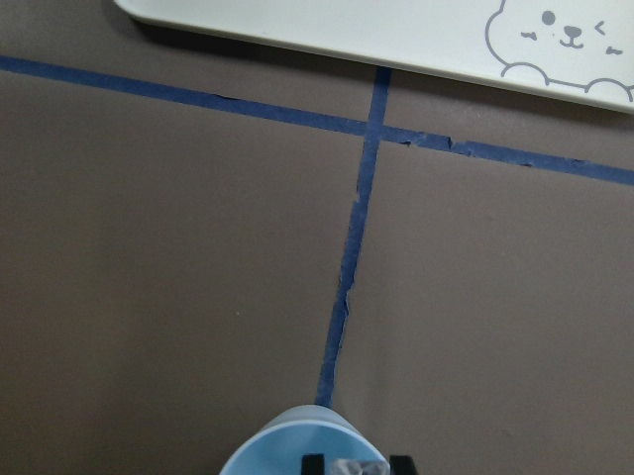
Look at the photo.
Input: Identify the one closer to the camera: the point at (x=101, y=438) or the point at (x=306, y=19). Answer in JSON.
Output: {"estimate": "point at (x=101, y=438)"}
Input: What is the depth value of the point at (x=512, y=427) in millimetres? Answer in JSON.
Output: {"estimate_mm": 261}
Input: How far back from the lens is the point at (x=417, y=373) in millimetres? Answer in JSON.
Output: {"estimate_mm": 266}
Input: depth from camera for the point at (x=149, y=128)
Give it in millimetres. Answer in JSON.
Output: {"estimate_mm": 287}
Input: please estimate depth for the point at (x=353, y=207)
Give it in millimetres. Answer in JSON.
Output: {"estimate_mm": 281}
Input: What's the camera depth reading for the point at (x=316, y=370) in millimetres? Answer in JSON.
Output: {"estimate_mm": 265}
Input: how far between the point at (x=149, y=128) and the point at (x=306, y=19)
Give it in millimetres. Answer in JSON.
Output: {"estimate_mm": 123}
